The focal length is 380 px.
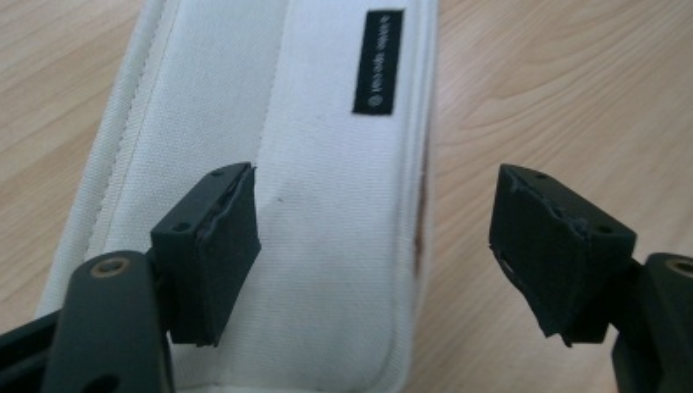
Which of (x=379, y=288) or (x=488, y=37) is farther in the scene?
(x=488, y=37)

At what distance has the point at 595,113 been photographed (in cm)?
18.1

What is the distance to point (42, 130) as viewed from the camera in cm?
14.6

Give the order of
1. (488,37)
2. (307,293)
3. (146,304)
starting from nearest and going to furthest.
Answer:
(146,304) → (307,293) → (488,37)

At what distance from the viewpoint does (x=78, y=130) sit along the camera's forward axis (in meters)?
0.148

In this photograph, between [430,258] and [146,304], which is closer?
[146,304]

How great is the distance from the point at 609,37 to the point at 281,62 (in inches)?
6.73

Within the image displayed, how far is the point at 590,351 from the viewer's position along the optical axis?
0.147 m

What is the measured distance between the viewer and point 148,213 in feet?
0.467

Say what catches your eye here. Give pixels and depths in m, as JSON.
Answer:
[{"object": "pouch", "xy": [313, 160], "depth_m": 0.154}]

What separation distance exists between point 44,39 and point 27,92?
2.5 centimetres

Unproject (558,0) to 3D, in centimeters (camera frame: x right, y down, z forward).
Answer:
(11.3, -10.4, 19.8)

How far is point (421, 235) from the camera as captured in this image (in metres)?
0.153

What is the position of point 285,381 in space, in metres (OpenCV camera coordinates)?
(-0.019, 0.058, 0.120)

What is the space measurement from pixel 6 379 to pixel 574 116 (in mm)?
211

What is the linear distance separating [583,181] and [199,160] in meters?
0.166

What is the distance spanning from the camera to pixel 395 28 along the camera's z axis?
17.5cm

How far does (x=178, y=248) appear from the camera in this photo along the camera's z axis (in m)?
0.072
